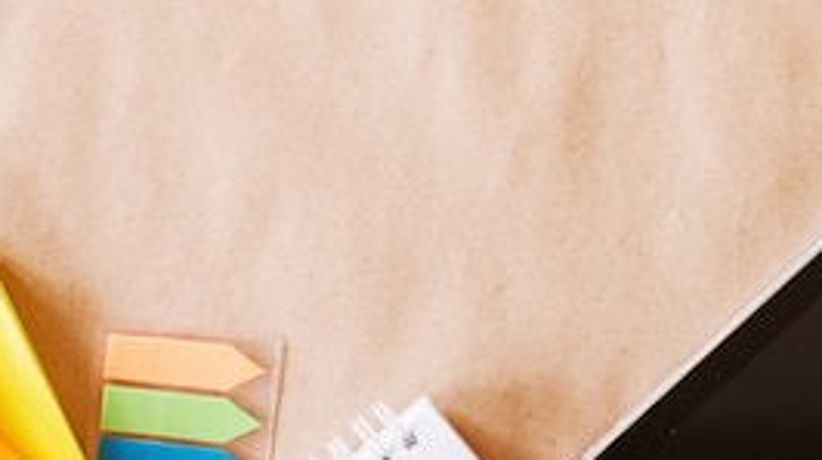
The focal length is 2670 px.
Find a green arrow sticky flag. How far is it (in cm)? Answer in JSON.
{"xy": [174, 415], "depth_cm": 76.5}
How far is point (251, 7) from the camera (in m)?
0.776
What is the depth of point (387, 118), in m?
0.773
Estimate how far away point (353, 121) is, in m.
0.773
